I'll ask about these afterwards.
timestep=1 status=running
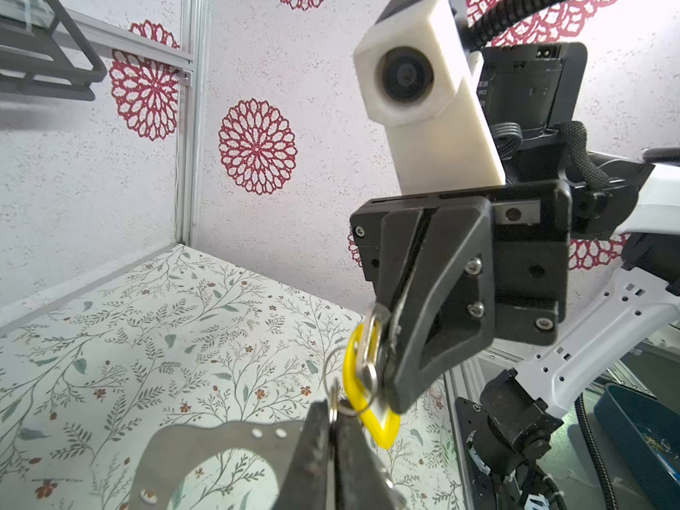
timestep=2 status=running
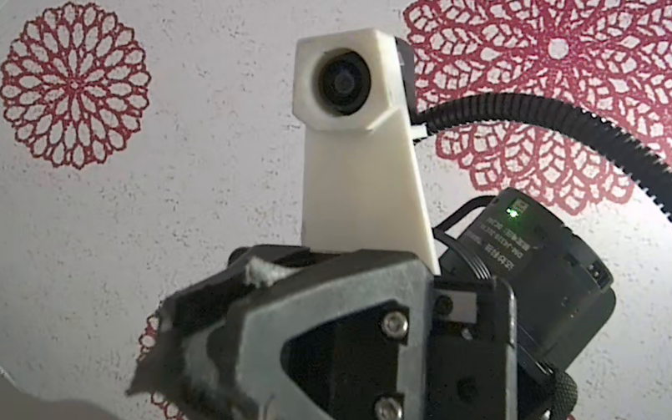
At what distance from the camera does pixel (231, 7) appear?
70.3 cm

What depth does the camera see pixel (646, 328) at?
75.5 cm

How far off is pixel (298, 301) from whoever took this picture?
13.2 cm

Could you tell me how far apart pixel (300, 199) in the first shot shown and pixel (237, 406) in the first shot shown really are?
45.7 cm

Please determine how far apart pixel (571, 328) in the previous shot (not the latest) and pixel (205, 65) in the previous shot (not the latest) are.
83.8 cm

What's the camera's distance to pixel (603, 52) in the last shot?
72.6 cm

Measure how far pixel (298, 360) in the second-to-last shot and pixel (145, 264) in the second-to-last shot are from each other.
41.7 cm

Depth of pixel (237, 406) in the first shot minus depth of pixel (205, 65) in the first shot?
-22.5 cm

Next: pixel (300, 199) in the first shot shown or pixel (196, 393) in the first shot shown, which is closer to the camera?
pixel (196, 393) in the first shot shown

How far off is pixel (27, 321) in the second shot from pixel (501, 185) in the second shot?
63.4 cm

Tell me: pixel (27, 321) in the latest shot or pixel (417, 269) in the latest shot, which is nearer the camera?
pixel (417, 269) in the latest shot

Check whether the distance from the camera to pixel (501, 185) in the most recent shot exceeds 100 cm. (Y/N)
N

